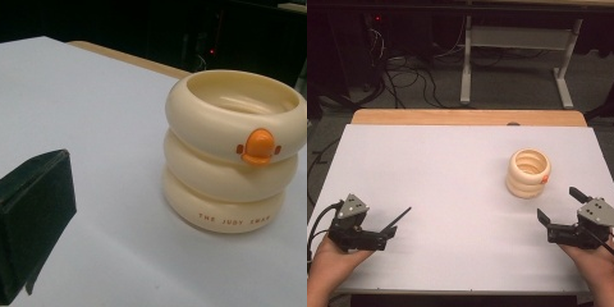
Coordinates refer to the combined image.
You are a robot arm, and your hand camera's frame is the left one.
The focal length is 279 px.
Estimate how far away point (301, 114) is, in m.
0.172
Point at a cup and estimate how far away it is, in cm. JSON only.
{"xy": [232, 154], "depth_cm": 16.3}
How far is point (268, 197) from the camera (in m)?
0.193
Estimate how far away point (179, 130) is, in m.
0.179
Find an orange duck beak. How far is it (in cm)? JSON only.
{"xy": [258, 146], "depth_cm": 15.6}
